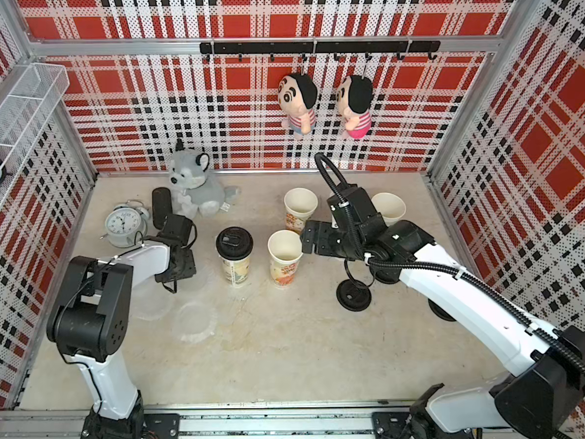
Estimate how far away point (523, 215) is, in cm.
88.3
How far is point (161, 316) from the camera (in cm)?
91.7
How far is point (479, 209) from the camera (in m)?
1.05
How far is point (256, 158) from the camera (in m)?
1.27
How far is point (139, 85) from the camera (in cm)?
102.0
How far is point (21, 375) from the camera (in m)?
0.87
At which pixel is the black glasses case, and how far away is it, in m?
(161, 196), 1.150 m
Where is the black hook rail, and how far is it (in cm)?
(400, 47), 90.4 cm
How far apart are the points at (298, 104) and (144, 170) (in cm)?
62.3
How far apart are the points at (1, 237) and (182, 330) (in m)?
0.47
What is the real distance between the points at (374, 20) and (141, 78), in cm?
62.6
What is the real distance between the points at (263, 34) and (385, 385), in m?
0.89
